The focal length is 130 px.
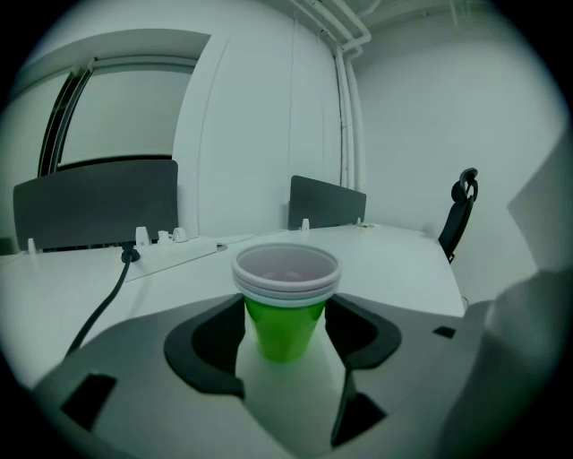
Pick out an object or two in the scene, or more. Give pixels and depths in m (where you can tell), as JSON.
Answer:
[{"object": "white table", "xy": [403, 260], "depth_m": 0.296}, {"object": "power strip", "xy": [175, 238], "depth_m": 0.277}, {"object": "black cable", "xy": [105, 300]}]

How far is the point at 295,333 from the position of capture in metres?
0.072

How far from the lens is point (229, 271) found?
23.2 cm

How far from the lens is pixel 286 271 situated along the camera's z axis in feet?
0.340

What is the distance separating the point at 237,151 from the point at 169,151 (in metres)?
0.352

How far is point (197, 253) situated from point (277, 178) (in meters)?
0.515

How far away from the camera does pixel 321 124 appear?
798 millimetres

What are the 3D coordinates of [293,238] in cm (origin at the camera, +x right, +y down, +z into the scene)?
(2.4, 3.6, 48.6)

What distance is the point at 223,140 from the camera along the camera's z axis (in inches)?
18.36

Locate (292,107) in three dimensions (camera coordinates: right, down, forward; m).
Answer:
(0.034, -0.710, 0.632)

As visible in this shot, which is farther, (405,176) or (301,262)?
(405,176)

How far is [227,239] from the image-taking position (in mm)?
430

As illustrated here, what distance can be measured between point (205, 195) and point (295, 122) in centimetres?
64.3

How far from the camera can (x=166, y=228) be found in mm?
337

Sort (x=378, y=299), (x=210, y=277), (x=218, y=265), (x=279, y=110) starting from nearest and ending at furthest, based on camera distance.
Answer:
(x=378, y=299), (x=210, y=277), (x=218, y=265), (x=279, y=110)

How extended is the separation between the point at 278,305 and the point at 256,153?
0.646m

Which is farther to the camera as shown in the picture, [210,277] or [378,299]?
[210,277]

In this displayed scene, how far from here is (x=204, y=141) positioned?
16.66 inches
